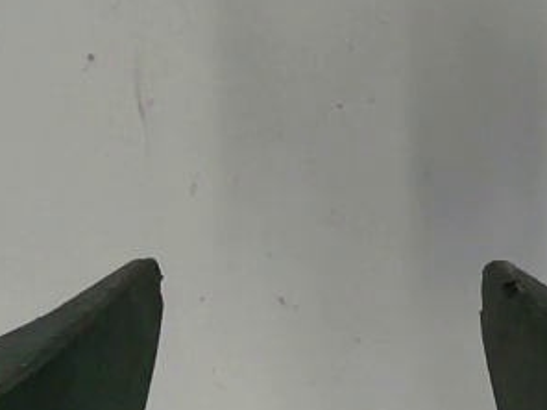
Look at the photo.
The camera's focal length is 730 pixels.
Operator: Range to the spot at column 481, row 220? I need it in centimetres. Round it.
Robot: 28 cm
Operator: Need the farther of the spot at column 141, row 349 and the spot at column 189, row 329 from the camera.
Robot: the spot at column 189, row 329
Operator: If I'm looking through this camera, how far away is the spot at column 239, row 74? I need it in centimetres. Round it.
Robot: 31 cm
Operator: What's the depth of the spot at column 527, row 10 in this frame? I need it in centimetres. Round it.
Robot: 26 cm
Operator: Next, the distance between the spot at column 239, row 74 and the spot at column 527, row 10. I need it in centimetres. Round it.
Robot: 12 cm
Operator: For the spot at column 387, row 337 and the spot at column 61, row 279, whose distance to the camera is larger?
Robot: the spot at column 61, row 279
